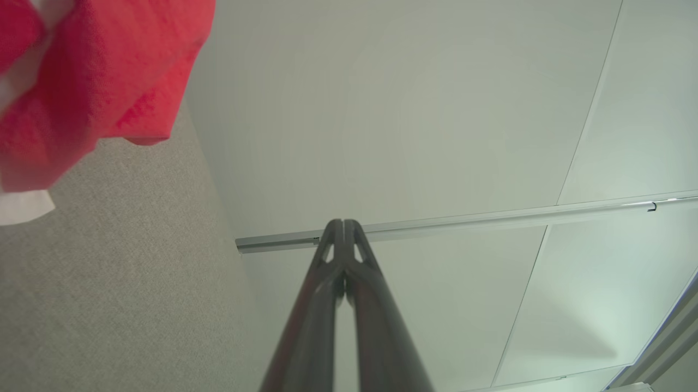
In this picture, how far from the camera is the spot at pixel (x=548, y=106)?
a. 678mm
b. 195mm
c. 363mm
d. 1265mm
a
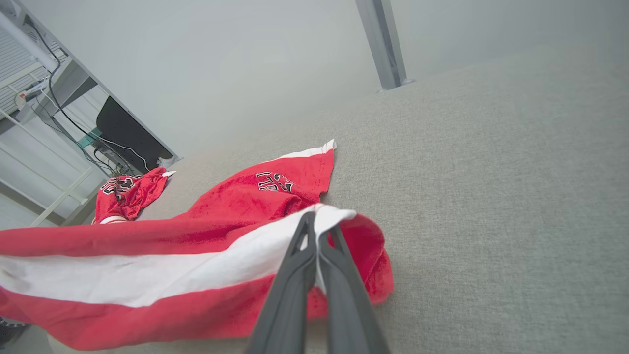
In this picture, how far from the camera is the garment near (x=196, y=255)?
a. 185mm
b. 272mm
a
